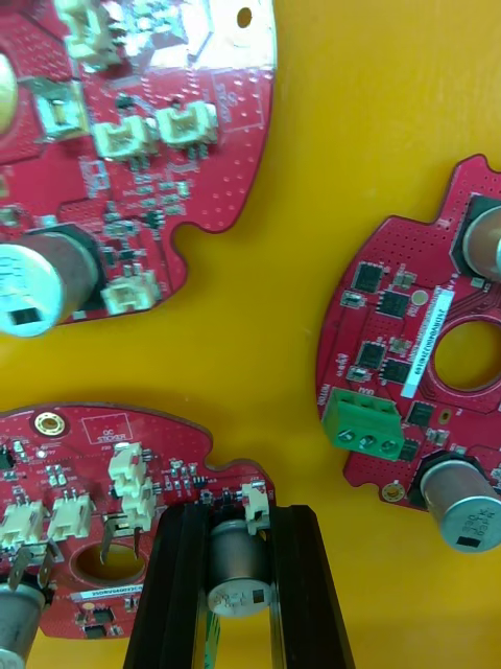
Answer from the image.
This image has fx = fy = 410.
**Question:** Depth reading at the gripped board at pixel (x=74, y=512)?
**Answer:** 9.6 centimetres.

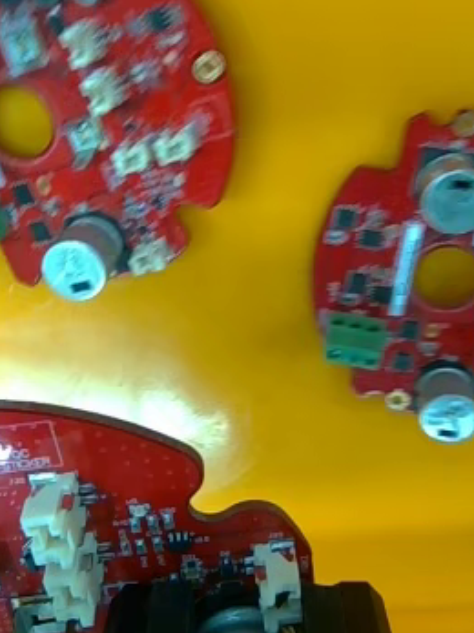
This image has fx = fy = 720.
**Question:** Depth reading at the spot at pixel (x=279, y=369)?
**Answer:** 22.0 centimetres.

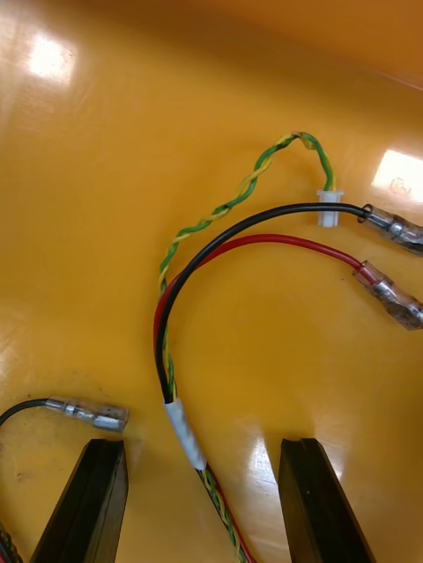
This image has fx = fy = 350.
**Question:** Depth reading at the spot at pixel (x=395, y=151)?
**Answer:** 8.0 centimetres.

